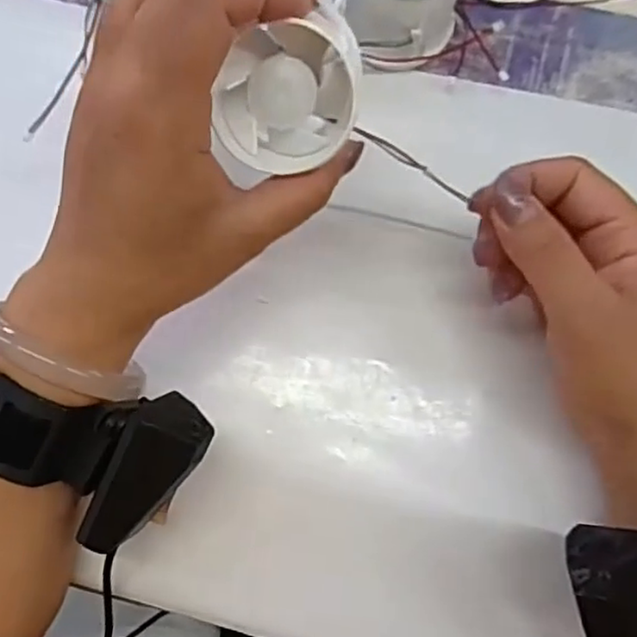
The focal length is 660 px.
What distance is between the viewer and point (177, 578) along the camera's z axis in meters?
0.298

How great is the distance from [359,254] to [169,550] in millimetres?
169

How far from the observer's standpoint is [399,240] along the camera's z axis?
1.073ft

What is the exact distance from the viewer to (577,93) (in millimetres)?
358

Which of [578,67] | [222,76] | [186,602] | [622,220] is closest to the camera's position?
[222,76]

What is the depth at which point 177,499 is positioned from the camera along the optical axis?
0.303m

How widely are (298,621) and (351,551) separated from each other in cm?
4.0

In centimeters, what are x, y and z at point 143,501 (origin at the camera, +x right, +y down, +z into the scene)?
(-7.0, 7.3, 25.4)

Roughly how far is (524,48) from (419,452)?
8.50 inches

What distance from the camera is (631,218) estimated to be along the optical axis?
0.858 ft

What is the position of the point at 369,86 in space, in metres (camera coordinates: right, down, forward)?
(0.025, -0.120, 0.351)

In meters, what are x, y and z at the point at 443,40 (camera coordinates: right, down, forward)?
(0.063, -0.142, 0.354)

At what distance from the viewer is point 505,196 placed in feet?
0.841

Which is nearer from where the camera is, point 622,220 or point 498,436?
point 622,220

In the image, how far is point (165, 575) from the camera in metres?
0.298

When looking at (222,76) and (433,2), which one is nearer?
(222,76)

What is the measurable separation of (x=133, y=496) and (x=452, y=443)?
15.2 cm

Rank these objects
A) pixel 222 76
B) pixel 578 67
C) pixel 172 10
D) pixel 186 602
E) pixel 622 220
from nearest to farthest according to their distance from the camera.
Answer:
pixel 172 10
pixel 222 76
pixel 622 220
pixel 186 602
pixel 578 67

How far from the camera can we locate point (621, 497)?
0.914 ft

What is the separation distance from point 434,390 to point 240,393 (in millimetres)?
94

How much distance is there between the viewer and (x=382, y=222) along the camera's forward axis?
0.326m

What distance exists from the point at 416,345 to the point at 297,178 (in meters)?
0.119

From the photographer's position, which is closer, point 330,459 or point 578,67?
point 330,459
